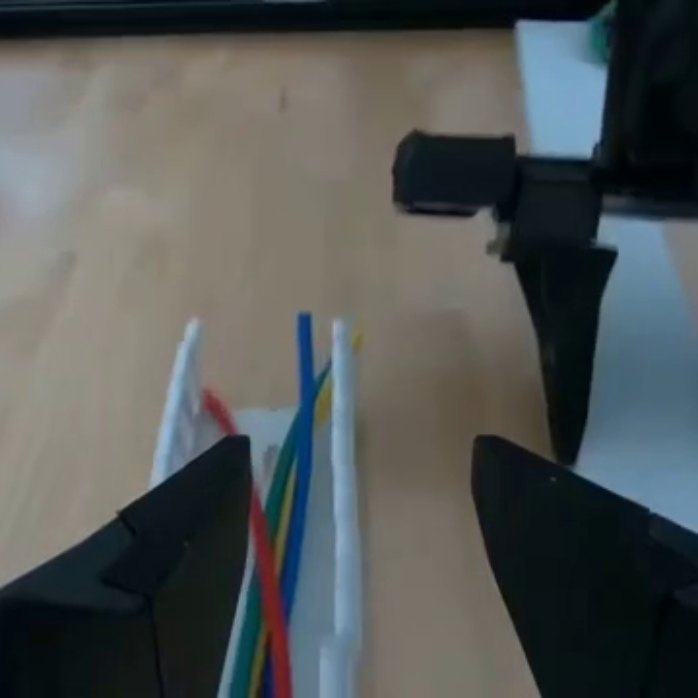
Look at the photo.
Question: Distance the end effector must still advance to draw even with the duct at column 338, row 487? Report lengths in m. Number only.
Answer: 0.076

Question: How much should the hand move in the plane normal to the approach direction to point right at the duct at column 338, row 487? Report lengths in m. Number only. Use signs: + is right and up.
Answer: -0.003, -0.052

